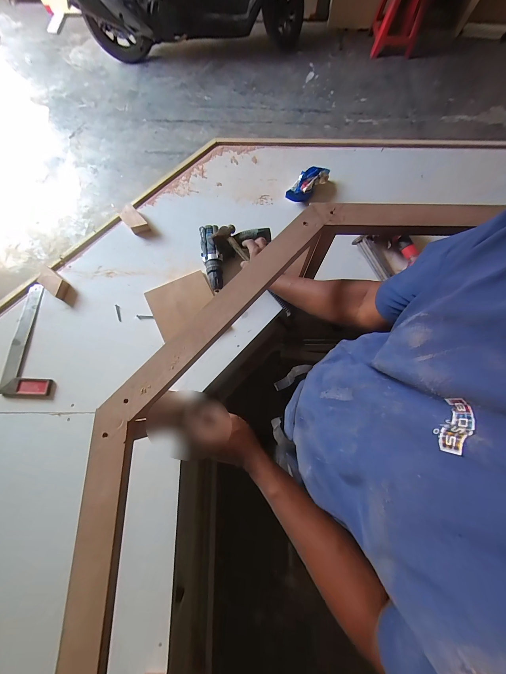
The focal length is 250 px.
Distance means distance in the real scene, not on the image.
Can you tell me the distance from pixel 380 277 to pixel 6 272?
2237mm

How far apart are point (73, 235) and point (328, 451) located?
82.02 inches

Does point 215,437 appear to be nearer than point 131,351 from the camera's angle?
Yes

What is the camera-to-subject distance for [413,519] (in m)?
0.187

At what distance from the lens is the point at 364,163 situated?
90.5cm

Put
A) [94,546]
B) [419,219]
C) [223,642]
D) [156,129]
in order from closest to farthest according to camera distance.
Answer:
[94,546] → [419,219] → [223,642] → [156,129]

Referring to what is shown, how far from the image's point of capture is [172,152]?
1951 mm

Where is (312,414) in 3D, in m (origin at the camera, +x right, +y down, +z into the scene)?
(0.084, 0.109, 0.350)

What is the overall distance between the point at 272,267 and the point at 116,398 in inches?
12.31

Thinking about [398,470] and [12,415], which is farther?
[12,415]

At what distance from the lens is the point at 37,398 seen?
0.629m

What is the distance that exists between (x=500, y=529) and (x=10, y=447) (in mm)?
879

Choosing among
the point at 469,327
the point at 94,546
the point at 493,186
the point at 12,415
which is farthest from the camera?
the point at 493,186

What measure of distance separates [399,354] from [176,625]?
165.5 centimetres

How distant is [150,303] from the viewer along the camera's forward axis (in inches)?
27.16

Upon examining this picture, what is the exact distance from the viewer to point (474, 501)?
0.161 meters

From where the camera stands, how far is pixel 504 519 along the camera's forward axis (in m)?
0.146

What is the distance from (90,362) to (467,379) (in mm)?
760

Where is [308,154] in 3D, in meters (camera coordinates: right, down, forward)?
(0.195, -0.645, 0.881)

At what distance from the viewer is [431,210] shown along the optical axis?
445 millimetres

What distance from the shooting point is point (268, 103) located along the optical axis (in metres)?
2.097

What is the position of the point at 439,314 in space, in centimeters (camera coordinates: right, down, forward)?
(17.8, -2.2, 23.8)
